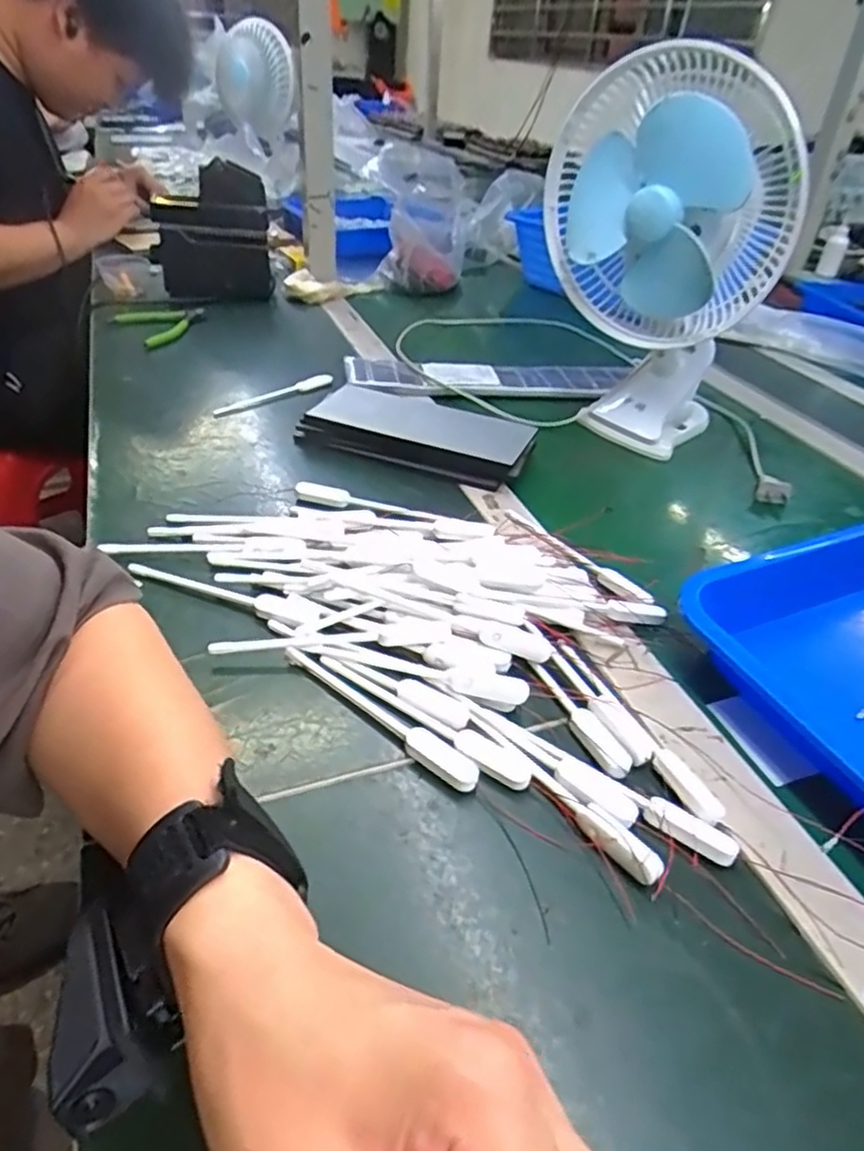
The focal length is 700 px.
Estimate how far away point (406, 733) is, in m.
0.390
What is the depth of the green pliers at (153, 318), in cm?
87.3
